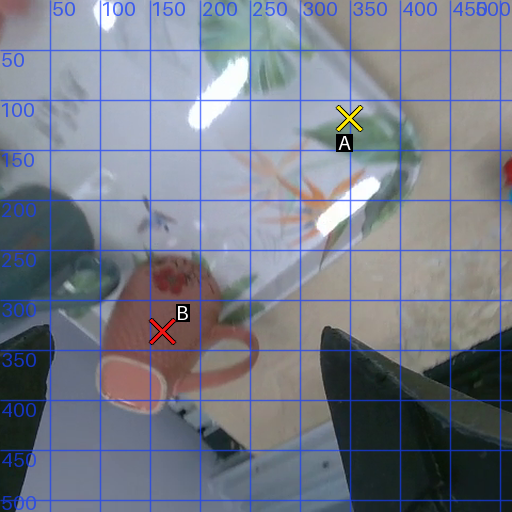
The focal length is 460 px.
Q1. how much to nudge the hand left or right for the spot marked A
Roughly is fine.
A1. 10 cm right

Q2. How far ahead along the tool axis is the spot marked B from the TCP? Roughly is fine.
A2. 9 cm

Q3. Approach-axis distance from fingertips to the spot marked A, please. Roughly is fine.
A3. 18 cm

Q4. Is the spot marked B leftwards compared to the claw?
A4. Yes

